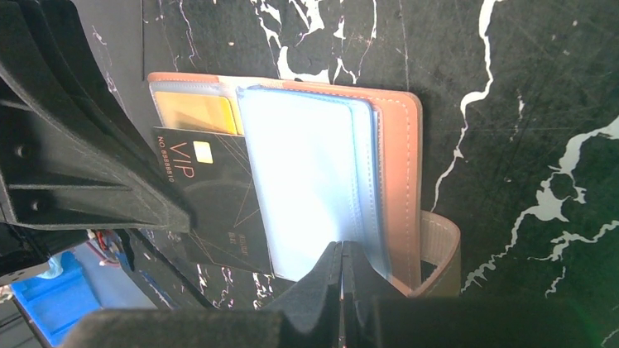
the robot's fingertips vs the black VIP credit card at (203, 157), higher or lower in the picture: lower
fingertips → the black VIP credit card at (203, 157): 8.2 centimeters
